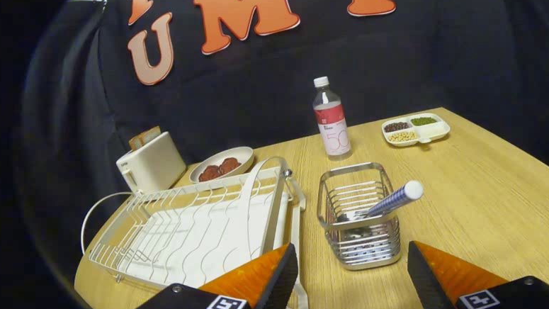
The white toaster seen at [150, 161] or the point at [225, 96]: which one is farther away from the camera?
the point at [225, 96]

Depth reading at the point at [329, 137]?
roughly 444mm

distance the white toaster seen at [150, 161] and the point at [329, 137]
roughly 498mm

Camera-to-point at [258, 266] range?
roughly 121mm

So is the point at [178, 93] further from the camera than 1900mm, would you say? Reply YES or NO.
NO

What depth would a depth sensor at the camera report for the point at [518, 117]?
roughly 462mm

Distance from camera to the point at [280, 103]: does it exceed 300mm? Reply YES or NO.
YES

